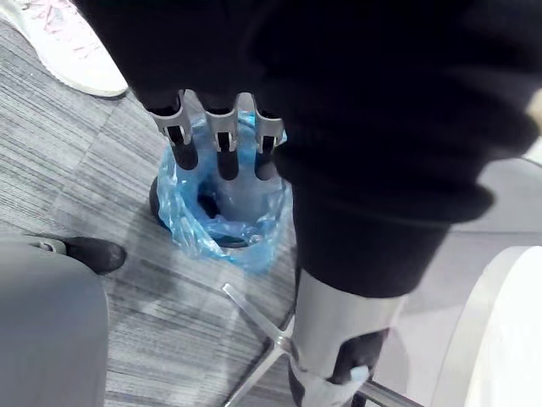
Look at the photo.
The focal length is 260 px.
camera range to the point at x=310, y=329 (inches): 3.5
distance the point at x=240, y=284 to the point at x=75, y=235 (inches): 14.4
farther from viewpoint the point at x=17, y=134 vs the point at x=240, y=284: point at x=240, y=284
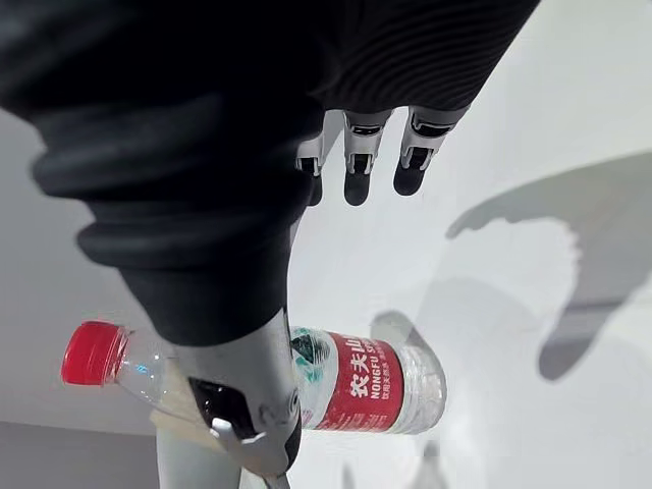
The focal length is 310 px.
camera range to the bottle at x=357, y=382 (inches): 6.8
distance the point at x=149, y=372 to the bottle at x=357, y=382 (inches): 4.3
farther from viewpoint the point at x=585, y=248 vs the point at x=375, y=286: point at x=375, y=286
